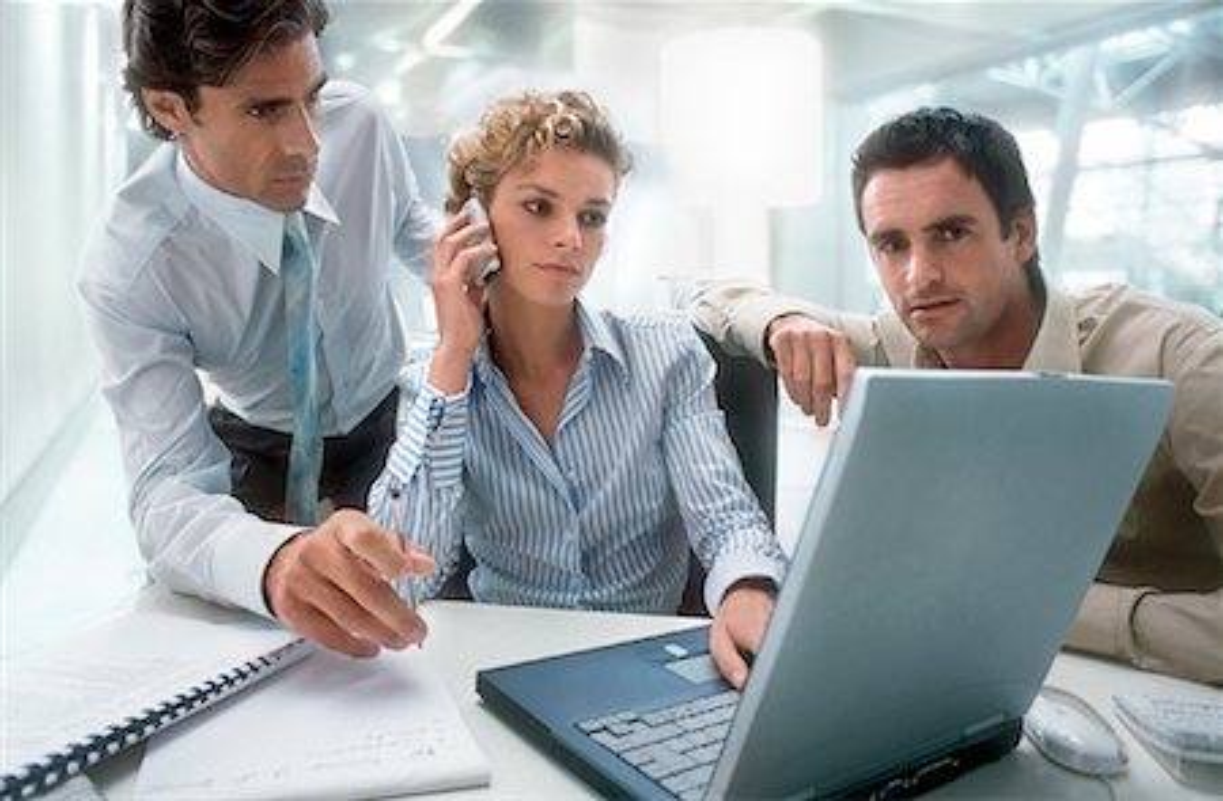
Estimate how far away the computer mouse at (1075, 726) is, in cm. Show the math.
Opposite edges: (1028, 710), (1127, 767)
True span ~ 7.6 cm
Apparent span = sqrt((1127 - 1028)**2 + (767 - 710)**2) = 114 px
Focal length ~ 970 px
Distance from the camera = focal length * true span / apparent span = 970 * 7.6 / 114 = 64.7 cm
